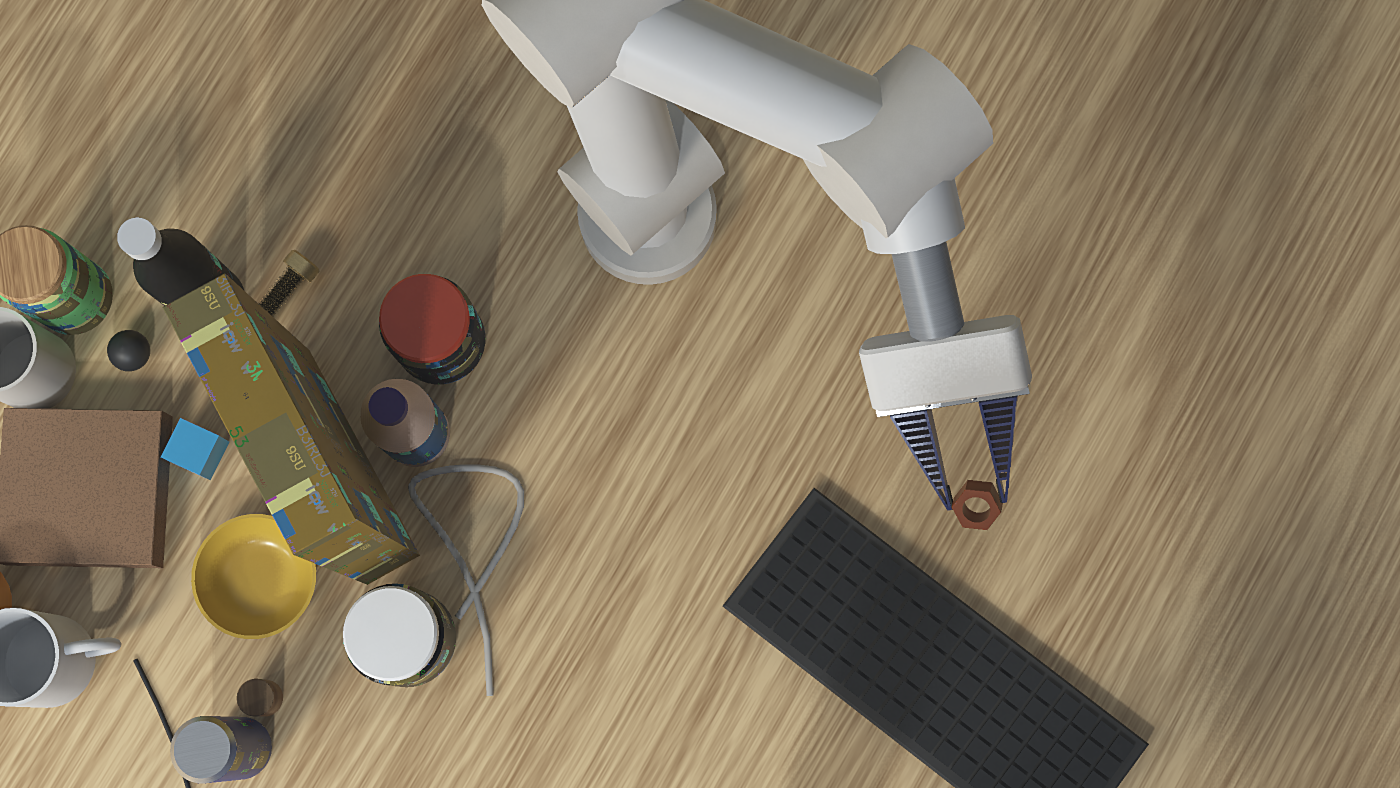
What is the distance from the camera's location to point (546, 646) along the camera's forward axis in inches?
68.15

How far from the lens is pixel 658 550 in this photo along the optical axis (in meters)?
1.74

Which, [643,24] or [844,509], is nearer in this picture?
[643,24]

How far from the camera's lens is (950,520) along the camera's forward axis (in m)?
1.74

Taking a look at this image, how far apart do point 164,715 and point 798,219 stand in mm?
703

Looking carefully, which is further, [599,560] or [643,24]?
[599,560]

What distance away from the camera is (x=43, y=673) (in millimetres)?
1729

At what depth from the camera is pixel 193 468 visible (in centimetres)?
172.3

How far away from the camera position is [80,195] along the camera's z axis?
1804 mm

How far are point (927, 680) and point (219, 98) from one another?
82.0 cm

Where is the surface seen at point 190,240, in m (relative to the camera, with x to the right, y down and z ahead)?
(-0.418, -0.126, 1.642)

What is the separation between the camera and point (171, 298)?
5.394 ft

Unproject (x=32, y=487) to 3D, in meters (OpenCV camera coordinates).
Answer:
(-0.575, 0.081, 1.723)

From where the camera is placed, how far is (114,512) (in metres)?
1.72

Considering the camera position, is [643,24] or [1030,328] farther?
[1030,328]

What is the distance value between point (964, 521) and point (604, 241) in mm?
444

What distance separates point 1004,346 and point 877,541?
0.34 meters
